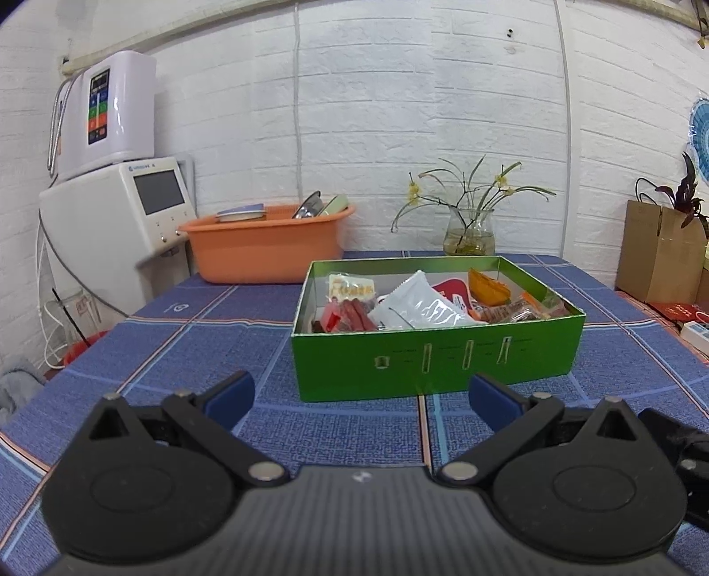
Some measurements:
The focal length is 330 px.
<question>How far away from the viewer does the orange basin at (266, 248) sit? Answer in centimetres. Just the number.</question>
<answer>53.1</answer>
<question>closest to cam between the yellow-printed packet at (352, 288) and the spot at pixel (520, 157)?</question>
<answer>yellow-printed packet at (352, 288)</answer>
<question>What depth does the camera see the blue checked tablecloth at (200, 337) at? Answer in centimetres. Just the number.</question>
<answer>39.4</answer>
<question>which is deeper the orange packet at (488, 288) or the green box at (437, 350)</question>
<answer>orange packet</answer>
